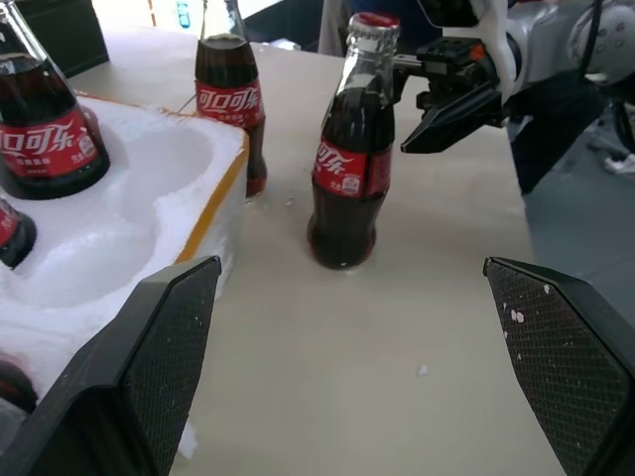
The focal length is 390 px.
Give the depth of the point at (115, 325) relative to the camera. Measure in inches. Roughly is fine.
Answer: About 3 inches.
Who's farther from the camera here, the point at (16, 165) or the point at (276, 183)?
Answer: The point at (276, 183).
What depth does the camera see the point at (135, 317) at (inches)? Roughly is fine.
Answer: About 3 inches.
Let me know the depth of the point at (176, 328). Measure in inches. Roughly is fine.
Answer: About 3 inches.
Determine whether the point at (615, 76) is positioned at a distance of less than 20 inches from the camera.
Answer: Yes.
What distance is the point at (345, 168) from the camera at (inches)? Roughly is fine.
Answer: About 10 inches.
